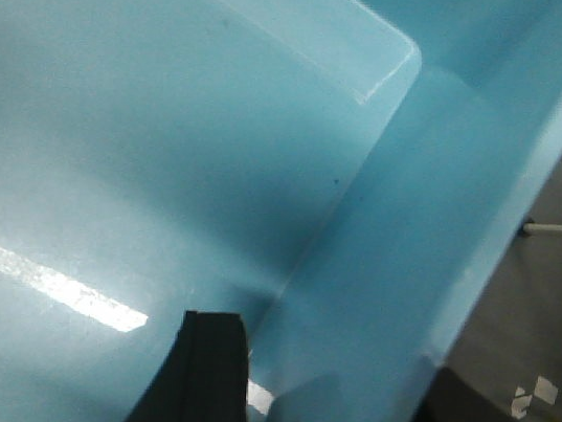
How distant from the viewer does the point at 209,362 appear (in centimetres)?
9.0

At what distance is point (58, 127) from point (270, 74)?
0.250 feet

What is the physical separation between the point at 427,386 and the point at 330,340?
0.149ft

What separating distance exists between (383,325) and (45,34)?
151mm

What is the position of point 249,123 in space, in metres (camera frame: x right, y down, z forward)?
(-0.011, -0.032, 0.188)

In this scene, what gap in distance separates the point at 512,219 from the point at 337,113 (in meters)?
0.12

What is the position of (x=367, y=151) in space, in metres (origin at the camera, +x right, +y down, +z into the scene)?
(0.033, -0.023, 0.195)

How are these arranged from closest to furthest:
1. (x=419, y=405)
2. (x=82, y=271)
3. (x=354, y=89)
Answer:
(x=419, y=405) < (x=82, y=271) < (x=354, y=89)

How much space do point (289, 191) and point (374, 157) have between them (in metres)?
0.03

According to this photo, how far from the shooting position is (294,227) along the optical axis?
187 millimetres

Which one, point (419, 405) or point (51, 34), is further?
point (51, 34)

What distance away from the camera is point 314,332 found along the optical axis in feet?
0.46

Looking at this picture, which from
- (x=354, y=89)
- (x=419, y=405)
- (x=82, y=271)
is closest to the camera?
(x=419, y=405)

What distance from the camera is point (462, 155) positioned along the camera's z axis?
12.2cm

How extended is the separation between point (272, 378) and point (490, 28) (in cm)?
12.9

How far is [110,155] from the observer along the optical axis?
167 mm

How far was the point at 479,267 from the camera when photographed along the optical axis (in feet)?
0.27

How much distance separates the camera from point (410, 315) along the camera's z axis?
92 mm

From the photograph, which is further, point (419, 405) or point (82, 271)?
point (82, 271)

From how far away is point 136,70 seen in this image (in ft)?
0.59

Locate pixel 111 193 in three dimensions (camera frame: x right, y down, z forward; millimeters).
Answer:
(-53, -6, 164)

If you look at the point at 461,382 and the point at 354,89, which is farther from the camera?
the point at 354,89

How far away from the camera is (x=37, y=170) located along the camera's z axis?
0.17 m
